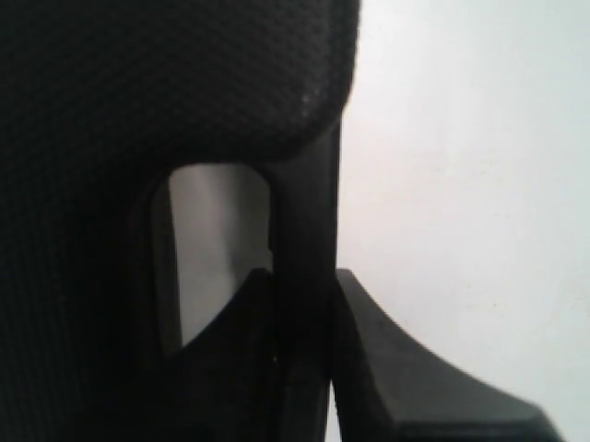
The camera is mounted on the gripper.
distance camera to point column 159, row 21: 66 mm
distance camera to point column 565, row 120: 148 mm
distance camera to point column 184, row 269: 143 mm
